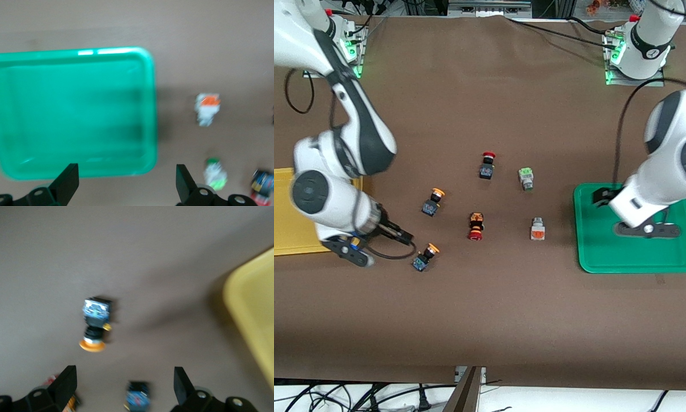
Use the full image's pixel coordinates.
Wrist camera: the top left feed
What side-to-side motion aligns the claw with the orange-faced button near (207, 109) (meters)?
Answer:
The horizontal offset in the image from the tool tip to the orange-faced button near (207, 109) is 0.154 m right.
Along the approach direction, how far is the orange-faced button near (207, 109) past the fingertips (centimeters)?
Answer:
The orange-faced button near (207, 109) lies ahead of the gripper tips, along the gripper axis, by 18.3 cm.
